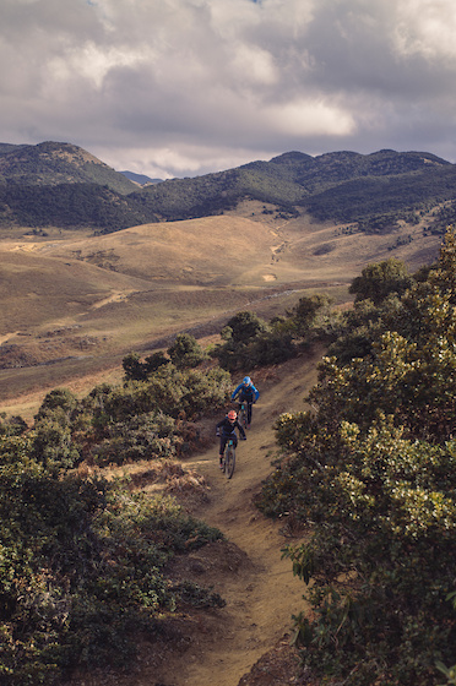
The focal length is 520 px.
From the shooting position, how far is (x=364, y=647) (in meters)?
4.20

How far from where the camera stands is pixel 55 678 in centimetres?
520

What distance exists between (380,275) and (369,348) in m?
15.2

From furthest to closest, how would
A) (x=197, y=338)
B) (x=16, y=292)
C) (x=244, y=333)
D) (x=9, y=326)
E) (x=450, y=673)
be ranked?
(x=16, y=292) → (x=9, y=326) → (x=197, y=338) → (x=244, y=333) → (x=450, y=673)

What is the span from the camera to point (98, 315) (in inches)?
2584

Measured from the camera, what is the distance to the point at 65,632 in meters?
5.82

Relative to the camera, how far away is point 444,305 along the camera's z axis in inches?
267

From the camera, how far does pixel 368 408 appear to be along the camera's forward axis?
628 cm

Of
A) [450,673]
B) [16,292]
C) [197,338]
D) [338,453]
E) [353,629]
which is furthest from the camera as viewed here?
[16,292]

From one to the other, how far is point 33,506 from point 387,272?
93.3 ft

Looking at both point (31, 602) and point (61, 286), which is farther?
point (61, 286)

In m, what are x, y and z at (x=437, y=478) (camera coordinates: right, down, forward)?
(2.04, 1.32, 4.96)

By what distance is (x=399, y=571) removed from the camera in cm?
411

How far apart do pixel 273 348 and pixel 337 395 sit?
1863 cm

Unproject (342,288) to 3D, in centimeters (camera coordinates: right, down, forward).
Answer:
(1394, -649, 6397)

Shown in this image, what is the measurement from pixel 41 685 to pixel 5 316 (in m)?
65.8

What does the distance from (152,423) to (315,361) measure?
30.2 feet

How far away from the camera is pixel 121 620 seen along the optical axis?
21.4 ft

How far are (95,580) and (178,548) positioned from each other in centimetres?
245

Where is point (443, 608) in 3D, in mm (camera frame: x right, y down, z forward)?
(1708, 2105, 3940)

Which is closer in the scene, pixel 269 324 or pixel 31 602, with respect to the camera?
pixel 31 602

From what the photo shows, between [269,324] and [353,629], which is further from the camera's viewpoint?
[269,324]

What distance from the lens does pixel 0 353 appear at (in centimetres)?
4886
